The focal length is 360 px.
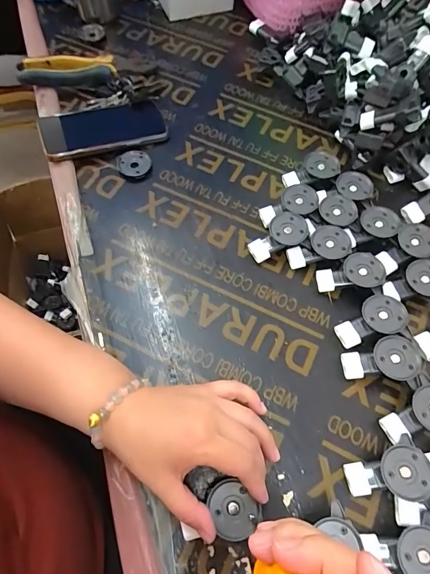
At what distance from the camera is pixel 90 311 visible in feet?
1.257

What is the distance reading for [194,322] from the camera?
38.4 centimetres

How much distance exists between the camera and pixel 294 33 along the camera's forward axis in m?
0.600

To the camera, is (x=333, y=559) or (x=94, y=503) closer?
(x=333, y=559)

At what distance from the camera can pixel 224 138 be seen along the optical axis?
50.6 cm

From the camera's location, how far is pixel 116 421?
28.1cm

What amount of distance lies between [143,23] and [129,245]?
0.429 meters

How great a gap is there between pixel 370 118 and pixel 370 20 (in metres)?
0.180

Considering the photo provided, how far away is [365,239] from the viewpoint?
0.428m

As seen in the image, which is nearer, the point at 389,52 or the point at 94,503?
the point at 94,503

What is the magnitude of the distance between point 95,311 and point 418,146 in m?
0.419

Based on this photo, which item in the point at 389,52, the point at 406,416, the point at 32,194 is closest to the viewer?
the point at 406,416

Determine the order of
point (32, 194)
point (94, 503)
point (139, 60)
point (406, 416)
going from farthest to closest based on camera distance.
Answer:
1. point (32, 194)
2. point (139, 60)
3. point (94, 503)
4. point (406, 416)

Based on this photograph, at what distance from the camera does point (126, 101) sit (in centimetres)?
50.9

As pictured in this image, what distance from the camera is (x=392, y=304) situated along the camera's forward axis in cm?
37.5

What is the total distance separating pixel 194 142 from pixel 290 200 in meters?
0.162

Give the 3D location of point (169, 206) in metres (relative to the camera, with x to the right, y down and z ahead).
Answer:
(-0.057, -0.099, 0.451)

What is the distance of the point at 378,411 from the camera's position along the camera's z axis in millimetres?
350

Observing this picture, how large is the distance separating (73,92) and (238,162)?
262 mm

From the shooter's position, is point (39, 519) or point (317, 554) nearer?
point (317, 554)

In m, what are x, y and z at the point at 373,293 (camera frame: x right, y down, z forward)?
(0.163, 0.007, 0.378)

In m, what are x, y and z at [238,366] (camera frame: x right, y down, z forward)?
(0.023, 0.082, 0.365)

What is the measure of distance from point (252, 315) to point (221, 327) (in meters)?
0.037
